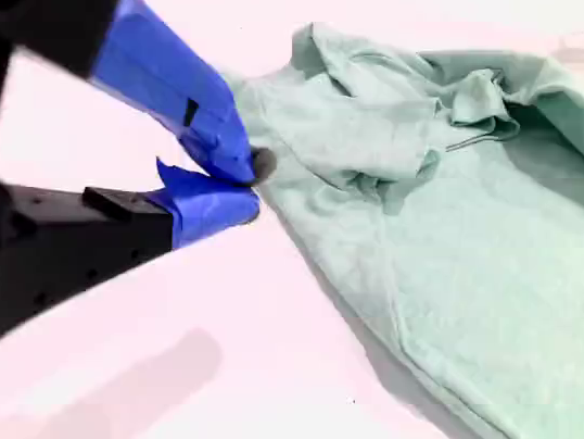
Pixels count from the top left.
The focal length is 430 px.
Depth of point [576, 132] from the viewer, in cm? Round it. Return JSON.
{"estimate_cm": 15}

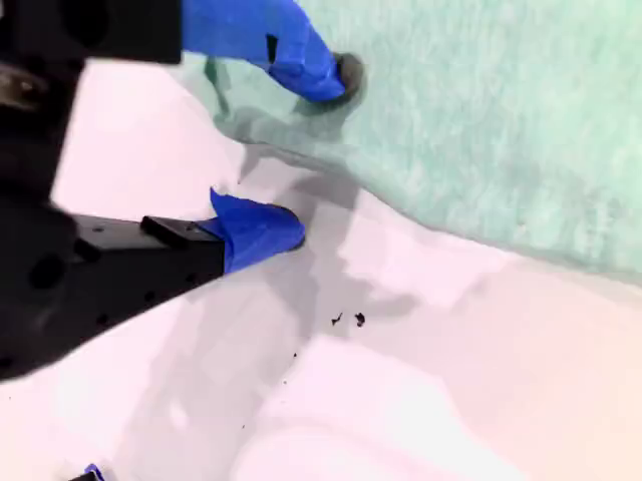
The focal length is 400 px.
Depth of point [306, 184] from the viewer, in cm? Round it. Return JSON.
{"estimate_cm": 14}

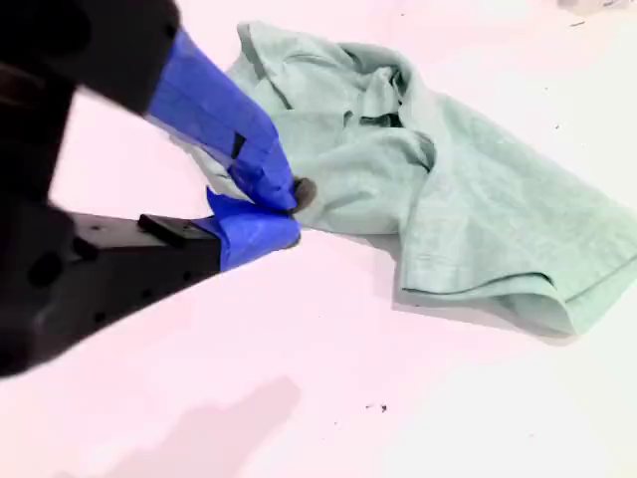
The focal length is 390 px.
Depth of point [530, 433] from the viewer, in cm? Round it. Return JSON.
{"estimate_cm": 16}

